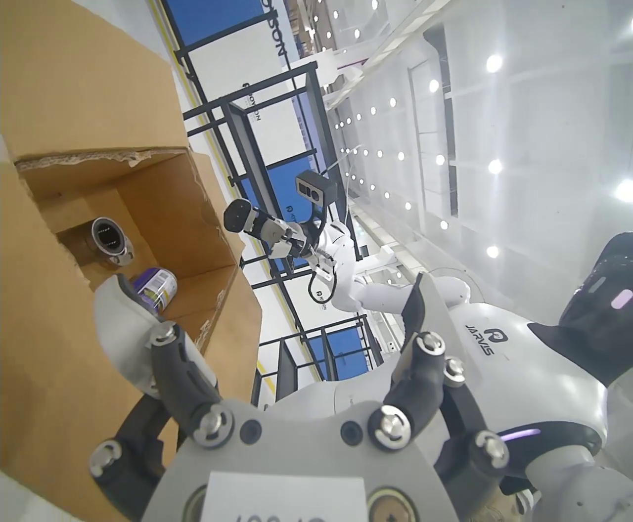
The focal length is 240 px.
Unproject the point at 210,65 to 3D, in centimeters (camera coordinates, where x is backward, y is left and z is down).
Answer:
(-244.0, 99.3, -216.5)

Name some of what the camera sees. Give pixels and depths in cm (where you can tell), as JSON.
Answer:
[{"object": "cylinder", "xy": [108, 239]}, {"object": "can", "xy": [155, 288], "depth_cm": 36.2}]

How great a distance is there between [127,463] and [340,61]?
6.12 metres

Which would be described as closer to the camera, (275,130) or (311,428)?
(311,428)

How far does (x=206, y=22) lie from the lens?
7.500ft

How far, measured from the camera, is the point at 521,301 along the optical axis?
415.1 centimetres

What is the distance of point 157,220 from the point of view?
0.44 m

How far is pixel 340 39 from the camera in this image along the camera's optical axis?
4.70 metres

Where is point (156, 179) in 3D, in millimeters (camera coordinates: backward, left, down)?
(-408, 257, -152)

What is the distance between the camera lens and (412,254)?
6.04 metres

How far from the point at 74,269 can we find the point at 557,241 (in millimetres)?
5314

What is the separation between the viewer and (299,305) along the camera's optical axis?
3659 millimetres

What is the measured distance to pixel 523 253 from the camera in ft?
13.00

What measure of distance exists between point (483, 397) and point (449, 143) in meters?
5.54

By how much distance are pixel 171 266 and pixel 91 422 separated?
399mm

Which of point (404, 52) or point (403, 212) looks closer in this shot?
point (404, 52)

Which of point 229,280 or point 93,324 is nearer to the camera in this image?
point 93,324

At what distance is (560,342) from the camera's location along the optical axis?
37.1 centimetres
